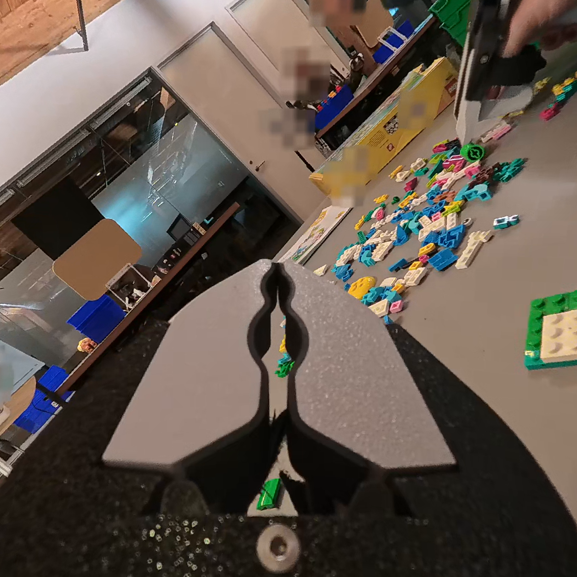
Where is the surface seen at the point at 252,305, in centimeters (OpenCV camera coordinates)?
(-1.0, 0.5, 10.2)

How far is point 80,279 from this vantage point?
5.194 feet

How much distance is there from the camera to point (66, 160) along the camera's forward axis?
3.62 m

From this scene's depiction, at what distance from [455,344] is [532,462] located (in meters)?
0.15

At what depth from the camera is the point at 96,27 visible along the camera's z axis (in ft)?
12.14

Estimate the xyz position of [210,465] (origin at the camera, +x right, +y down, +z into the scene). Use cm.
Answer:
(-1.4, 3.2, 6.5)

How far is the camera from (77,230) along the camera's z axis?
5.145ft

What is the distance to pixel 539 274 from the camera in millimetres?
203

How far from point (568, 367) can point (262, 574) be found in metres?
0.16

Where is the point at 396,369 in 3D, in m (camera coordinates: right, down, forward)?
(0.024, 0.018, 0.084)

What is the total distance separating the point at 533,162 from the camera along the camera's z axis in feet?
0.96

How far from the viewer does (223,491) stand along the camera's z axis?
0.237 feet

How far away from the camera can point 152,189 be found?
3.92 metres

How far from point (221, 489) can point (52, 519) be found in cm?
2.9

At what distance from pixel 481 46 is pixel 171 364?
0.38 metres

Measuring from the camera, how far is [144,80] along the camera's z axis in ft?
12.95
